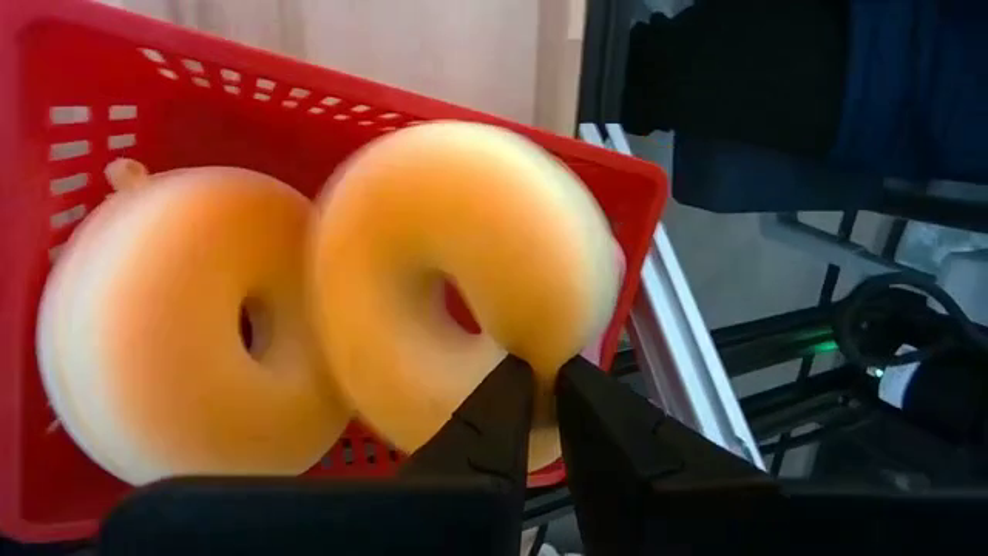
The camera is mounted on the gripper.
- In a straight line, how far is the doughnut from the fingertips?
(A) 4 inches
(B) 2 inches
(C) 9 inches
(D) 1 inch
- D
